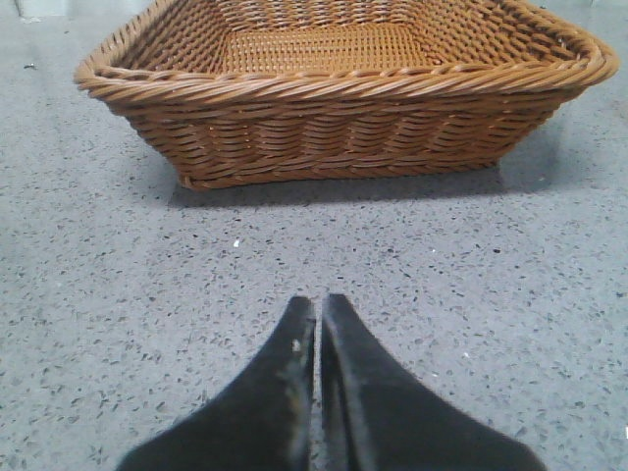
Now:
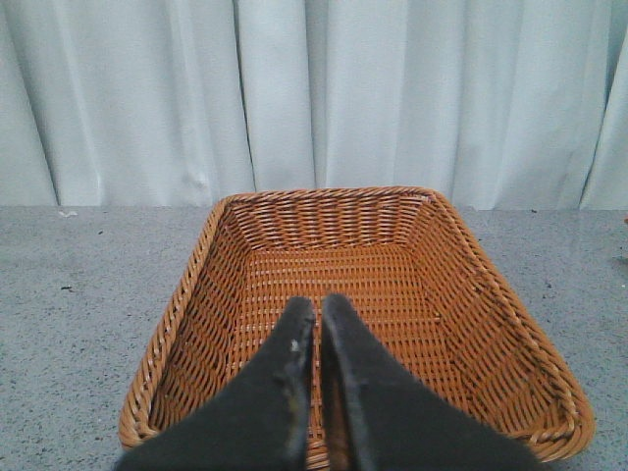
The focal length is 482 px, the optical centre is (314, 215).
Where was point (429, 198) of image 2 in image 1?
out of view
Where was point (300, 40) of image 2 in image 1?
out of view
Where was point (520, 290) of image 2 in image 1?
hidden
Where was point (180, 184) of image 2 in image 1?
out of view
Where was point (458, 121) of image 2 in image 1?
out of view
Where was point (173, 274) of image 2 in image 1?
hidden
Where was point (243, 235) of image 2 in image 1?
[222, 13]
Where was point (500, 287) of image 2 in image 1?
[512, 0]
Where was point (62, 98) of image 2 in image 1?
out of view
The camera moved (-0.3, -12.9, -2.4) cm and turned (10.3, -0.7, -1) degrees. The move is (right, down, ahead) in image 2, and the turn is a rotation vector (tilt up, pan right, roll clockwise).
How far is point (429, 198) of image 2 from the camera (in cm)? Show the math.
Same point in image 1: out of view, so can't triangulate
Depth by eye ≈ 50.6 cm
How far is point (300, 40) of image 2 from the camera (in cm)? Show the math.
Same point in image 1: out of view, so can't triangulate
Depth by eye ≈ 55.9 cm
